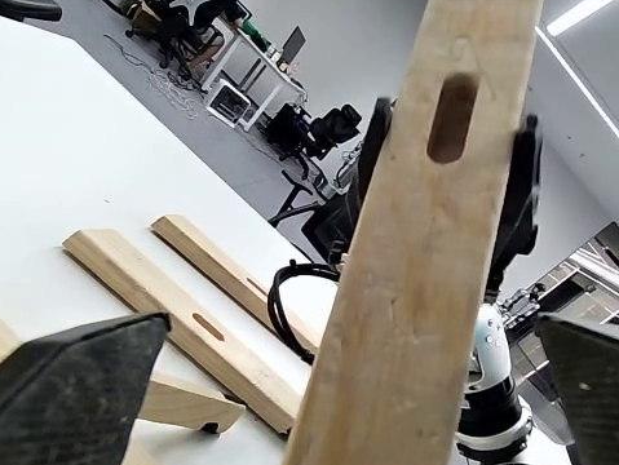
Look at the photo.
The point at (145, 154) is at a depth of 53.2 cm.
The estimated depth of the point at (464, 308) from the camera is 8.8 cm.
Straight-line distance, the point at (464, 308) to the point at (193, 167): 57.7 cm.
